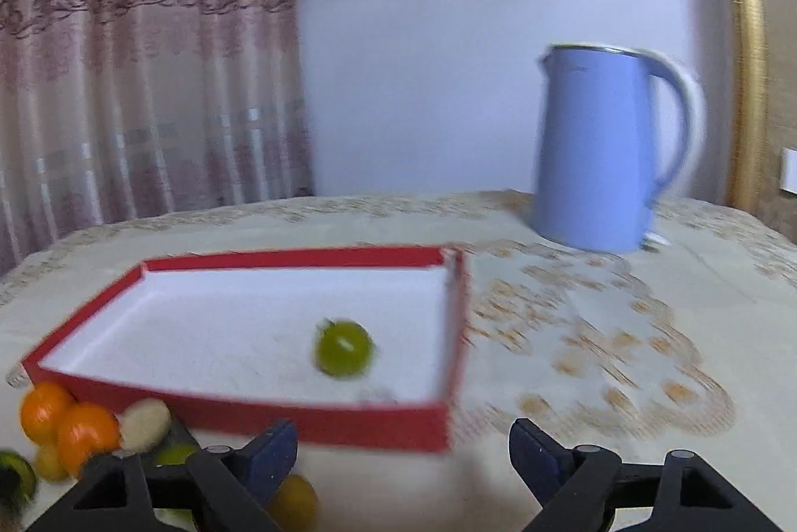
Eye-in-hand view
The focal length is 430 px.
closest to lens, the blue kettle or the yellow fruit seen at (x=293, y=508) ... The yellow fruit.
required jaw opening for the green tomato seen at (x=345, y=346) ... 3.5 centimeters.
